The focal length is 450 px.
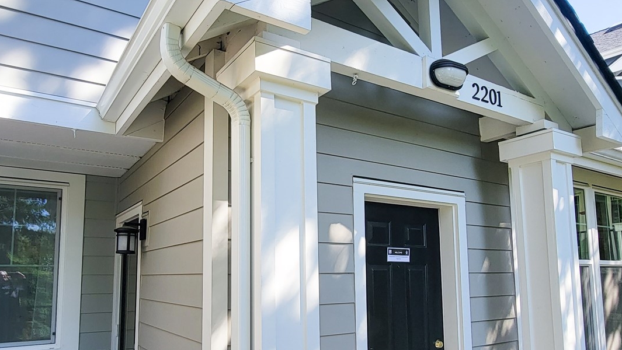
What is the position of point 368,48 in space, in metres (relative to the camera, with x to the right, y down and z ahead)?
(0.27, -0.60, 2.28)

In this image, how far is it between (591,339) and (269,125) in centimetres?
395

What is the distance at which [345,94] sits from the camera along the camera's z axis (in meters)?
2.68

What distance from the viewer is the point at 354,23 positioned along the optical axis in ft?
9.43

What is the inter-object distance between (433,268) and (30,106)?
2.76 metres

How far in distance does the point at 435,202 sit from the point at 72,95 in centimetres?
248

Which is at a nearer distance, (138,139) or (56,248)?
(138,139)

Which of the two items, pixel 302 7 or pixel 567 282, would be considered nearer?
pixel 302 7

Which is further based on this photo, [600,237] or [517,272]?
[600,237]

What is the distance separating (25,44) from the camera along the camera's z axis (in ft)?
9.26

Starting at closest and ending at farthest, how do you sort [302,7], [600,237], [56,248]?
[302,7]
[56,248]
[600,237]

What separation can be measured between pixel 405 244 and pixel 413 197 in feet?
1.01

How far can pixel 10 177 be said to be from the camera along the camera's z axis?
145 inches

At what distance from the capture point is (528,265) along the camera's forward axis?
3044mm

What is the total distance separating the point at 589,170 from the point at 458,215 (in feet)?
7.31

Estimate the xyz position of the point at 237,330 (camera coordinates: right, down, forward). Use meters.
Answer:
(-0.31, 0.65, 1.81)

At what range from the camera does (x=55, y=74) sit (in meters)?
2.89

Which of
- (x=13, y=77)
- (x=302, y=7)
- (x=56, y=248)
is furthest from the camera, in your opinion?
(x=56, y=248)

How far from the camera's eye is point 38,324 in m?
3.64

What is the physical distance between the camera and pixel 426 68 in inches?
96.6

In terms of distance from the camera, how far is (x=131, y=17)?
3.27 m

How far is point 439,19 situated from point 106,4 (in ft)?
7.32

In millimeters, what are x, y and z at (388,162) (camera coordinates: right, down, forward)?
(466, -64, 2799)
